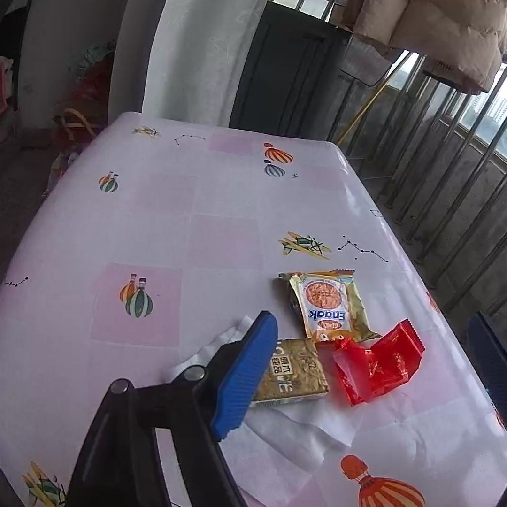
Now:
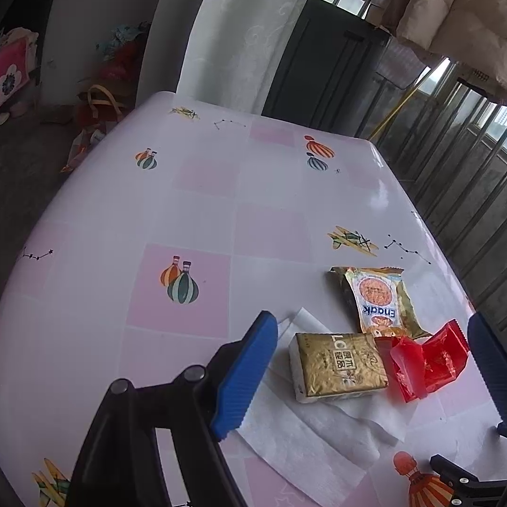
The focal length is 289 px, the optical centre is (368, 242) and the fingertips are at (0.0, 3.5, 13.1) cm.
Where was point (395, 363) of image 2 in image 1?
[339, 366]
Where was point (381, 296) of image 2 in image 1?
[330, 299]
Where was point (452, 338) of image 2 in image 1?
[404, 338]
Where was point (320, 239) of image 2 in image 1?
[271, 246]
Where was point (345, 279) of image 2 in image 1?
[290, 285]
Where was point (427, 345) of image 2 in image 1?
[377, 347]
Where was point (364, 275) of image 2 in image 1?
[311, 279]
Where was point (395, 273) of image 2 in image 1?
[345, 275]
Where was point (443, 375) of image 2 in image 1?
[394, 377]
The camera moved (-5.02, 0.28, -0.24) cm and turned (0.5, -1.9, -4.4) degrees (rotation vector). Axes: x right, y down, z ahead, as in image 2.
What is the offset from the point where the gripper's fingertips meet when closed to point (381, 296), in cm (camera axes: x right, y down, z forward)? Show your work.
In image 1: (330, 299)
Lens distortion: small
With the camera's turn undone = (330, 299) rotated by (-0.5, 1.9, 4.4) degrees = (335, 299)
Disparity in x = 335 - 381 = -46 px
Pixels from centre = 335 - 368 = -33 px
Depth = (focal length * move right - pixels from centre * move ahead) / disparity = (289 * (-5.02) - (-33) * (-0.24)) / (-46) = (-1450.78 - 7.92) / (-46) = -1458.7 / (-46) = 31.7 cm
Right of the camera = (x - centre x) * depth / focal length = (381 - 368) * 31.7 / 289 = 1.4 cm
Down from the camera = (y - centre y) * depth / focal length = (296 - 242) * 31.7 / 289 = 5.9 cm
Offset = (right, down, depth) - fingertips = (1.4, 5.9, 31.7) - (0.0, 3.5, 13.1) = (1.4, 2.4, 18.6) cm
Between the fingers? no
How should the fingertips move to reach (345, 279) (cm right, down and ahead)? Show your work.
In image 1: (290, 285)
Lens distortion: small
With the camera's turn undone = (290, 285) rotated by (-0.5, 1.9, 4.4) degrees = (297, 281)
Disparity in x = 297 - 345 = -48 px
Pixels from centre = 297 - 368 = -71 px
Depth = (focal length * move right - pixels from centre * move ahead) / disparity = (289 * (-5.02) - (-71) * (-0.24)) / (-48) = (-1450.78 - 17.04) / (-48) = -1467.82 / (-48) = 30.6 cm
Right of the camera = (x - centre x) * depth / focal length = (345 - 368) * 30.6 / 289 = -2.4 cm
Down from the camera = (y - centre y) * depth / focal length = (279 - 242) * 30.6 / 289 = 3.9 cm
Offset = (right, down, depth) - fingertips = (-2.4, 3.9, 30.6) - (0.0, 3.5, 13.1) = (-2.4, 0.4, 17.5) cm
Between the fingers? no
